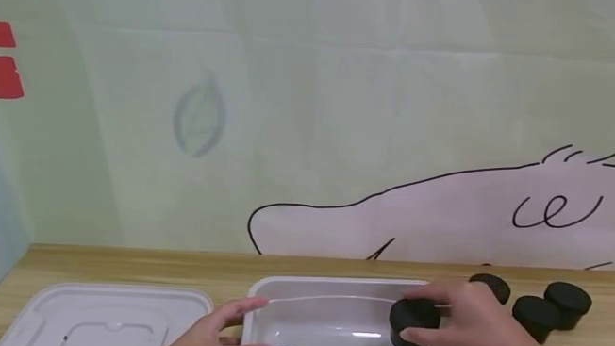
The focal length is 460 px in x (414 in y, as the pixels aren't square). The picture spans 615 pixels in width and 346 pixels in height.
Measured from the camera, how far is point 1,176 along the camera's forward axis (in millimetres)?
556

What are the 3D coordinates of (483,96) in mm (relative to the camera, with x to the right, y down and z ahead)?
(201, -98, 547)

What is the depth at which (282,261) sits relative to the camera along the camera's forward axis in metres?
0.658

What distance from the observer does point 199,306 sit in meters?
0.555

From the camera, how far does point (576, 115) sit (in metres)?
0.563

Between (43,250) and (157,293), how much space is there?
21.5 centimetres

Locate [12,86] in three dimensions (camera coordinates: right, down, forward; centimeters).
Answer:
(-34.4, -11.2, 51.8)

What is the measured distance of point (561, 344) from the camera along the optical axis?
53.8 cm

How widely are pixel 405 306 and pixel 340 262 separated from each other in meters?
0.188

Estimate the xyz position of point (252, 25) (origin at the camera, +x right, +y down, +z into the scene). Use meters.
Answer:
(-0.060, -0.176, 0.496)

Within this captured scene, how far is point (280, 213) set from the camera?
0.633m

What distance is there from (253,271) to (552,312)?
0.370 metres

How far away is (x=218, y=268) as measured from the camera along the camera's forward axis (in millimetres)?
627

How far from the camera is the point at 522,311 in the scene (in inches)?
21.99

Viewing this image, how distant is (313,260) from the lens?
663mm
